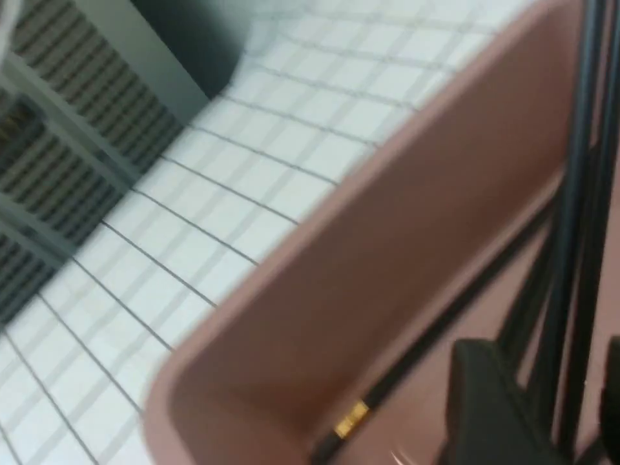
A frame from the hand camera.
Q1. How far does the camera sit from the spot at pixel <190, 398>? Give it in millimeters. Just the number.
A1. 263

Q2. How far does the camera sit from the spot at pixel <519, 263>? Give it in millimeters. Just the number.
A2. 327

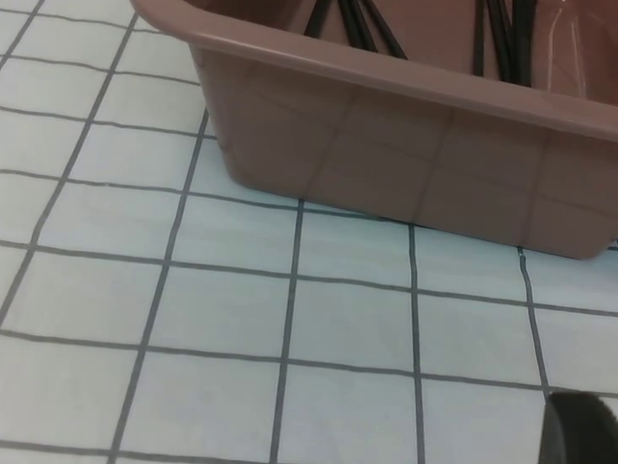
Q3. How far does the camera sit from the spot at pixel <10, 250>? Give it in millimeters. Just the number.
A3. 309

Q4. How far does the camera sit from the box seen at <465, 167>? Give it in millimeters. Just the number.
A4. 299

